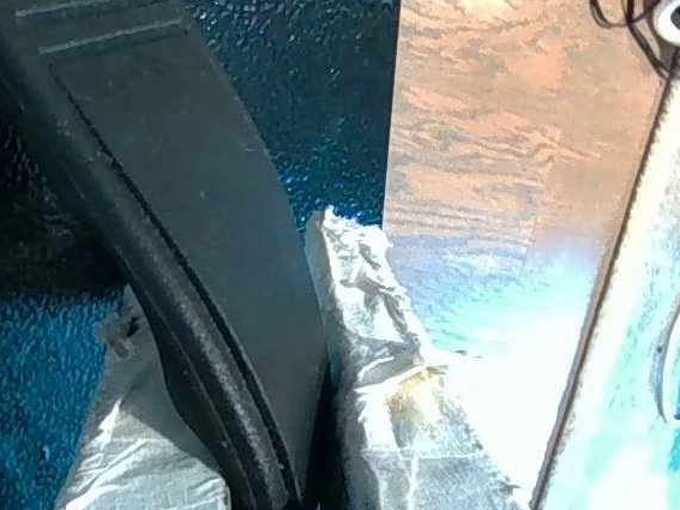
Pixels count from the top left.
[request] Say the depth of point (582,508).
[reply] 90 cm.
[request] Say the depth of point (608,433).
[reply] 89 cm.
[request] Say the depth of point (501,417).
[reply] 78 cm.
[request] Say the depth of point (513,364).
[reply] 75 cm.
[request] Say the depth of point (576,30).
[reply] 71 cm.
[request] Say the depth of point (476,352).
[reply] 71 cm.
